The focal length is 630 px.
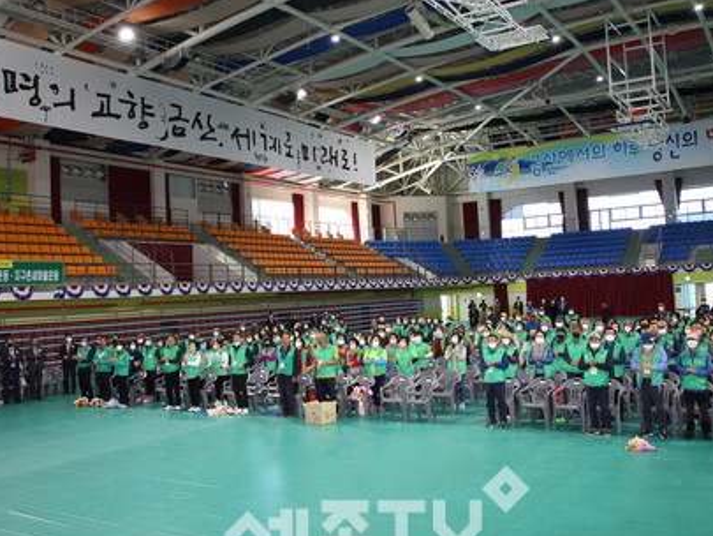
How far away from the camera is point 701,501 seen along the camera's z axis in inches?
233

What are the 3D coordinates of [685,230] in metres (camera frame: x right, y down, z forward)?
(15.12, -1.75, 28.98)

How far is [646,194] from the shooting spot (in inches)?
1261

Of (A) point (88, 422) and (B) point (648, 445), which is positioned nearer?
(B) point (648, 445)

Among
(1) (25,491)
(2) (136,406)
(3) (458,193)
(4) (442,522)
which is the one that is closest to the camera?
(4) (442,522)

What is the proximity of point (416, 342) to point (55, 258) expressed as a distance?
11686mm

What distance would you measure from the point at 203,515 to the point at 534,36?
8.30m

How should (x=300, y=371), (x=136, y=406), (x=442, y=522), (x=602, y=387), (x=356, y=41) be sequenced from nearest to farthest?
(x=442, y=522), (x=602, y=387), (x=300, y=371), (x=136, y=406), (x=356, y=41)

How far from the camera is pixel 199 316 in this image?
2190cm

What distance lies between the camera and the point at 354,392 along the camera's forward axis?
442 inches

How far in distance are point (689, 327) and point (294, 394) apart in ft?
24.0

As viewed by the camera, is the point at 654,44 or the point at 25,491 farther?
the point at 654,44

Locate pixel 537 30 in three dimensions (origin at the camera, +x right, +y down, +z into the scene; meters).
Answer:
(2.82, -3.69, 9.77)

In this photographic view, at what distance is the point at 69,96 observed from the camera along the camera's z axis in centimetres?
1433

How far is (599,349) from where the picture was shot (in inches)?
346

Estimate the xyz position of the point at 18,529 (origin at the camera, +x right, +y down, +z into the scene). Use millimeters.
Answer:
(-3228, 2494, 5982)

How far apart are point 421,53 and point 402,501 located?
16.0 m

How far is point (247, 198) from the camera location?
2955 cm

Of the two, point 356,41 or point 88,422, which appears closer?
point 88,422

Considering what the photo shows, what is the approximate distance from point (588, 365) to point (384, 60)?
14128 mm

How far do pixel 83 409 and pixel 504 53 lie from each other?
1610 centimetres

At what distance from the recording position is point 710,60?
74.8ft

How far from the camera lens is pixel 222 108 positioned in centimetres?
1760
